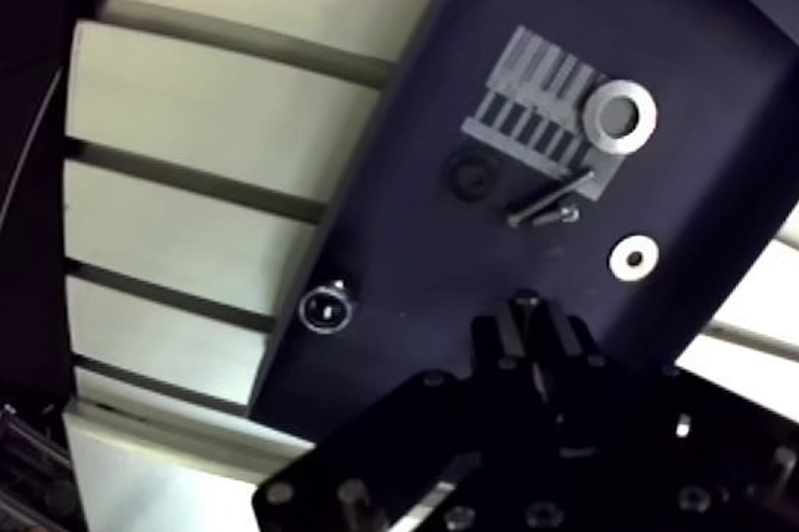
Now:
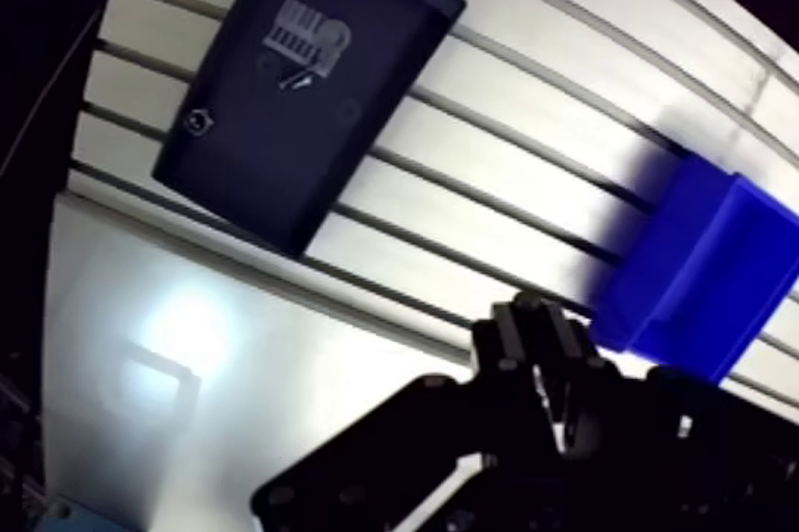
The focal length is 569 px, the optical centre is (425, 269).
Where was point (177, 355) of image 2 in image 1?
out of view
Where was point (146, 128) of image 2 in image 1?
[204, 301]
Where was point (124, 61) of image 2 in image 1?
[131, 177]
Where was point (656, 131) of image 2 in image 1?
out of view
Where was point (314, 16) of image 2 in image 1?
[577, 73]
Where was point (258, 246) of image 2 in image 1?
hidden
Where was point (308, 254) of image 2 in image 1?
hidden
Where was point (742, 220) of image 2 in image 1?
out of view
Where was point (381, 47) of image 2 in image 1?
[702, 137]
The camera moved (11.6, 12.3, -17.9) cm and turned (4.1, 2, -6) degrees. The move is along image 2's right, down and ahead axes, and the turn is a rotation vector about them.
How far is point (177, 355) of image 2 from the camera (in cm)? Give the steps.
In image 1: out of view, so can't triangulate
Depth by eye: about 45.0 cm
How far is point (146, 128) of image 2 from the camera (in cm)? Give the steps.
In image 1: (204, 301)
Lens distortion: too large to triangulate
Depth by eye: about 37.8 cm
